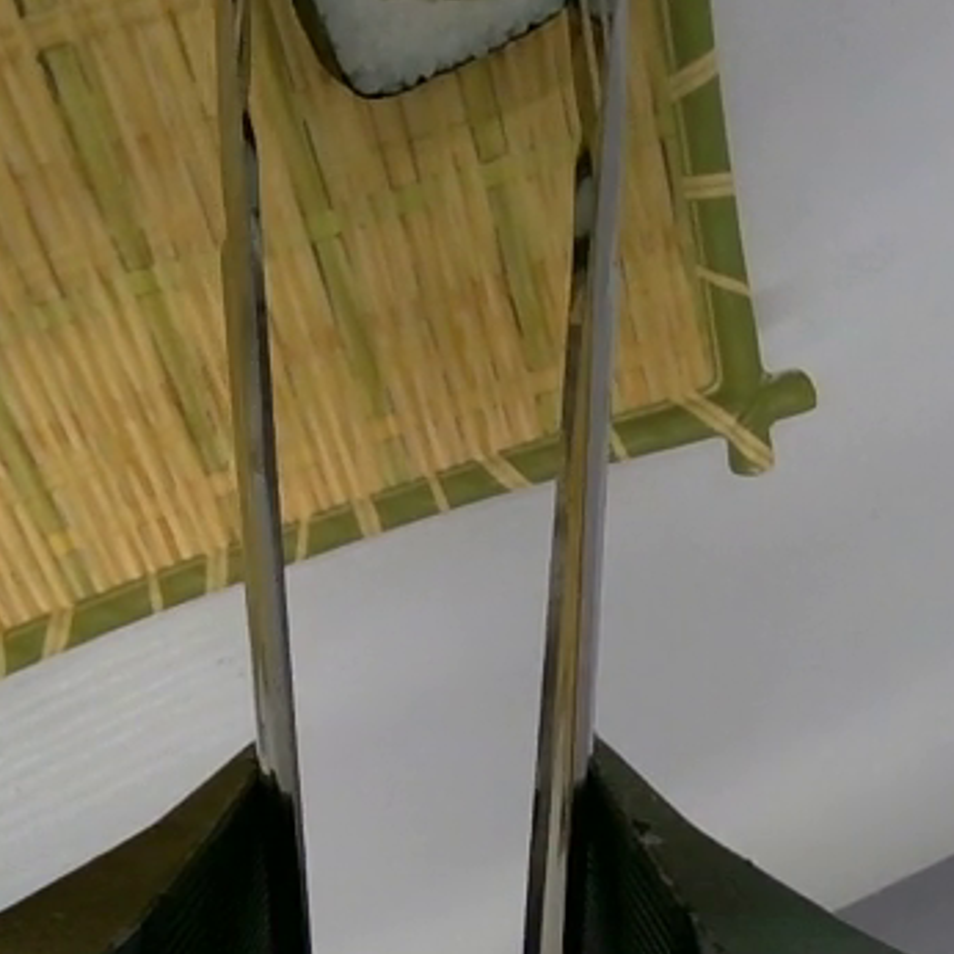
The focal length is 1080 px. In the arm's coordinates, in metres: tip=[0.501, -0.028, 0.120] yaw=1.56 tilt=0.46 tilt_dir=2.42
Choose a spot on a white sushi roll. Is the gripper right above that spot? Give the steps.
White sushi roll: pixel (403, 9)
Where the gripper would land: (290, 499)
Error right in the image ≈ 0.017 m
Error up in the image ≈ 0.090 m
Image right, in the arm's axes = (cos(yaw), sin(yaw)) = (cos(1.56), sin(1.56)) = (0.011, 1.000)
Image up, in the arm's axes = (-sin(yaw), cos(yaw)) = (-1.000, 0.011)
Move = error right × image right + error up × image up = 0.017 × (0.011, 1.000) + 0.090 × (-1.000, 0.011) = (-0.090, 0.018) m
Target = tip + move = (0.501, -0.028) + (-0.090, 0.018) = (0.411, -0.010) m
Length of the move = √((-0.090)² + 0.018²) = 0.092 m
Lined up (within 0.02 m)? 0.092 ≥ 0.02, so no
